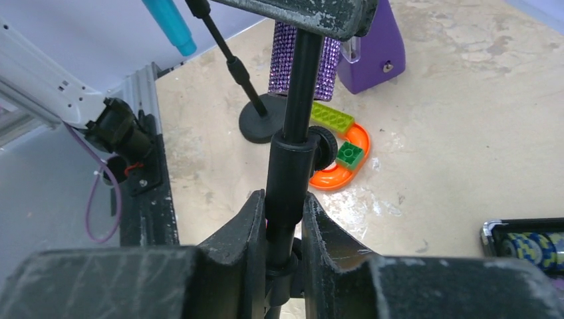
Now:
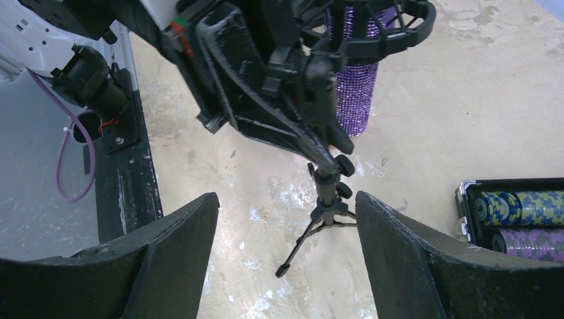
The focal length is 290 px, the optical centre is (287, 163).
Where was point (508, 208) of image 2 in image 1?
[541, 251]
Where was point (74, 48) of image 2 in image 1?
[105, 101]
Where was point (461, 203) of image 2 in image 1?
[486, 245]
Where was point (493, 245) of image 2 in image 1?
hidden
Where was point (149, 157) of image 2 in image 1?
[169, 198]
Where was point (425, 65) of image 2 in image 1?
[440, 98]
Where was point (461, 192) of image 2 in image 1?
[486, 233]
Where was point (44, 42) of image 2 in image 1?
[80, 99]
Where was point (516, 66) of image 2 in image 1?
[537, 95]
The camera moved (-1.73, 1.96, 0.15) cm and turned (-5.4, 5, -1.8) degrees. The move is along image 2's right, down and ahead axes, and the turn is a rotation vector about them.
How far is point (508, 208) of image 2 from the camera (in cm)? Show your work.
In image 1: (541, 251)
Lens distortion: small
Corrected for the turn = (541, 251) rotated by (5.4, -5, 1.8) degrees = (492, 224)
Shift in x = 492 − 508 = -16 px
Pixels from centre = 492 − 287 = 205 px
Depth = (focal length × move right − pixels from centre × move ahead) ÷ shift = (290 × (-1.73) − 205 × 0.15) ÷ (-16) = (-501.7 − 30.75) ÷ (-16) = -532.45 ÷ (-16) = 33.3 cm
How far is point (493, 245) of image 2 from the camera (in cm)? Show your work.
In image 1: hidden, so can't triangulate
Depth by eye ≈ 33.0 cm
